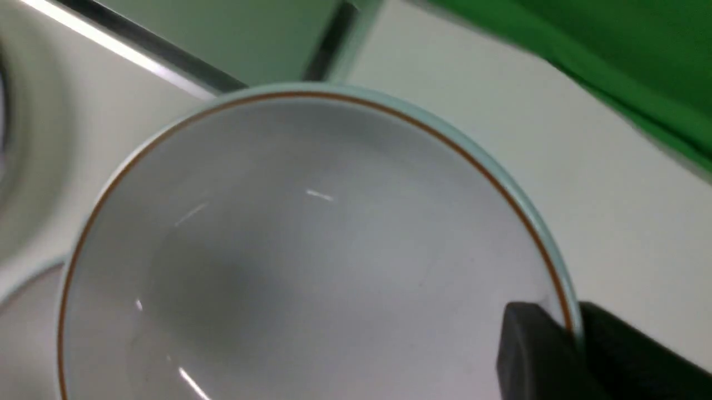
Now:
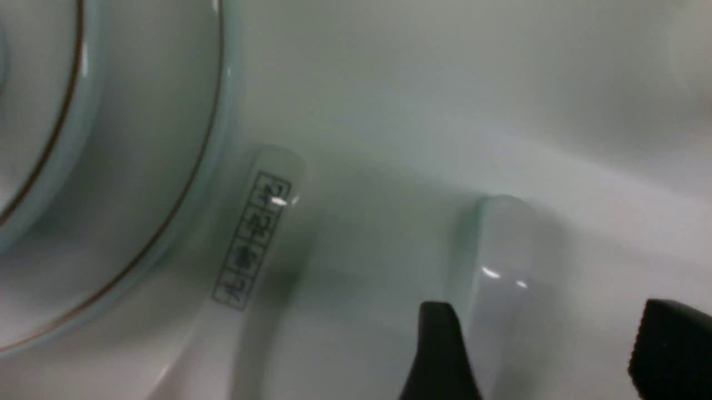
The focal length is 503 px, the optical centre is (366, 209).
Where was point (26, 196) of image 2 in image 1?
out of view
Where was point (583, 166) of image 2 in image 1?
out of view
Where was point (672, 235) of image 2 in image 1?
out of view
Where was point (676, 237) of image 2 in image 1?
out of view
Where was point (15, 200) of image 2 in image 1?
out of view
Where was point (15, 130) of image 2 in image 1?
out of view
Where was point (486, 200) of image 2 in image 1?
out of view
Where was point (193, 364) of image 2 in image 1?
out of view
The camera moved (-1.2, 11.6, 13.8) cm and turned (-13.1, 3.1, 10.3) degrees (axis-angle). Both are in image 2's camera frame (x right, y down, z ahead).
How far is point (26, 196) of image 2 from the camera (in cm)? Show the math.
In image 1: out of view, so can't triangulate
Estimated depth: about 14.4 cm
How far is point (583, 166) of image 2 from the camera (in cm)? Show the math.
In image 1: out of view, so can't triangulate
Estimated depth: about 16.5 cm
